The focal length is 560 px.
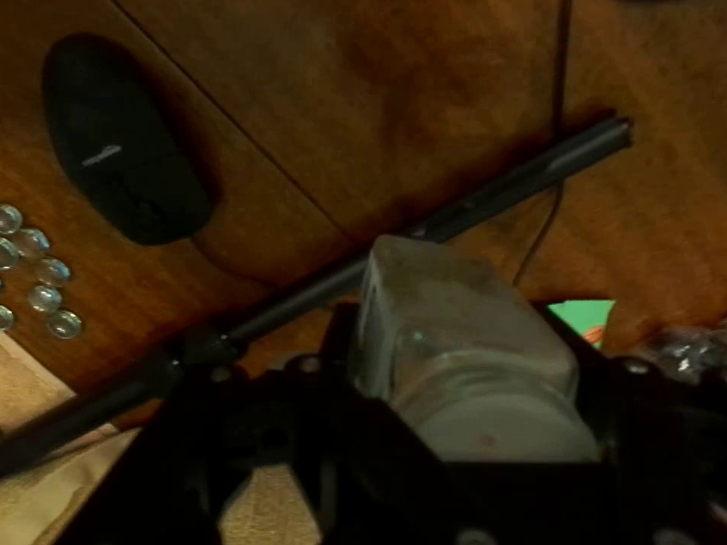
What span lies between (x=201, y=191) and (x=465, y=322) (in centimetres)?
18.6

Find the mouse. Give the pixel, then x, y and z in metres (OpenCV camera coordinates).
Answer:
[122,144], at (-0.113, -0.060, 0.255)

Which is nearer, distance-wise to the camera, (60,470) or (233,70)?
(233,70)

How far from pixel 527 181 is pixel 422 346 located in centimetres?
17.0

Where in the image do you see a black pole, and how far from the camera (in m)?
(300,298), 0.304 m

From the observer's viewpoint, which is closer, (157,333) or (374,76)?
(374,76)

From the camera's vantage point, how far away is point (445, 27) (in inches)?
9.83

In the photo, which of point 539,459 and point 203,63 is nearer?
point 539,459

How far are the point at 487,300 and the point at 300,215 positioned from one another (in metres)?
0.17

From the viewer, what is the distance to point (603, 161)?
0.28 meters

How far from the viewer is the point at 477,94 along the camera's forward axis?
0.868 ft

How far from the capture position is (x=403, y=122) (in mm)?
273

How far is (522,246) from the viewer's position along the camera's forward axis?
1.002 feet

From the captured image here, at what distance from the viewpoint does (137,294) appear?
336 mm

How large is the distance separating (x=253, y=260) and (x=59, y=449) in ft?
0.67

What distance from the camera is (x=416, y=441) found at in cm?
9.1

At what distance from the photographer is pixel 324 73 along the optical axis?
0.26m

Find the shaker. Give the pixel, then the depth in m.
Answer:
(470, 310), 0.142 m

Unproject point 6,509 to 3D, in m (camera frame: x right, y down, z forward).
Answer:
(-0.235, 0.157, 0.354)

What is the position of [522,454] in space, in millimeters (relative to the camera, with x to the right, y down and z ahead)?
(30, 34, 106)
